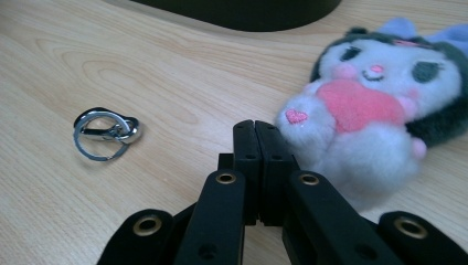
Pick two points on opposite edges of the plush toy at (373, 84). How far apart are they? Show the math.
Physical span ≈ 7.1 cm
Endpoints: (335, 42), (430, 146)
Span in the image = √((430 − 335)² + (146 − 42)²) = 141 px
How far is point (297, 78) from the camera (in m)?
0.17
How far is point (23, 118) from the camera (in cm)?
17.0
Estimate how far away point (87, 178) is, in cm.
13.7
